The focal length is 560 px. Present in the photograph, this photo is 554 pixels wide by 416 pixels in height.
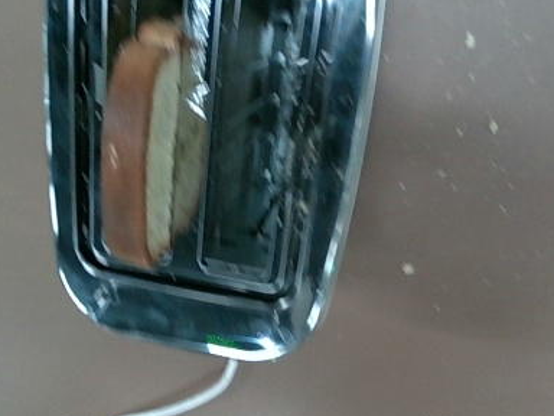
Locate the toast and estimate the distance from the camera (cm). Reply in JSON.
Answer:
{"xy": [140, 149], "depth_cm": 22.3}

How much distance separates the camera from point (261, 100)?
0.263m

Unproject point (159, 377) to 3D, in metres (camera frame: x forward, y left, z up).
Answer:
(0.551, 0.116, -0.167)

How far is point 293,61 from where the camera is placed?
249mm

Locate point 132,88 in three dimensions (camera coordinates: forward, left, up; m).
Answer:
(0.221, 0.056, 0.046)

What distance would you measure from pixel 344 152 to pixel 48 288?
0.388 metres

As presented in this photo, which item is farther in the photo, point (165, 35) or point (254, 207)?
point (254, 207)

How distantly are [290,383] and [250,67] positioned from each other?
35.3 centimetres

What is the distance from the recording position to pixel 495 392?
0.490 metres

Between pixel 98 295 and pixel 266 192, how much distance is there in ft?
0.358

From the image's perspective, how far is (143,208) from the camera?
0.769ft

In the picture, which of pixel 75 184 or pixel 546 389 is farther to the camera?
pixel 546 389

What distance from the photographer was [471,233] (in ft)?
1.458

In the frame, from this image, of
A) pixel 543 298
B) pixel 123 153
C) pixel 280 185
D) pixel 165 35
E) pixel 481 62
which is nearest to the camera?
pixel 123 153

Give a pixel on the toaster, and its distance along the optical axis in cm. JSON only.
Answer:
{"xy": [335, 87], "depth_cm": 24.5}

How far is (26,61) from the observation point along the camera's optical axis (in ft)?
1.509

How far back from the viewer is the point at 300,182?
0.865 feet

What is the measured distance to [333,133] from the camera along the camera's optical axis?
0.826 feet
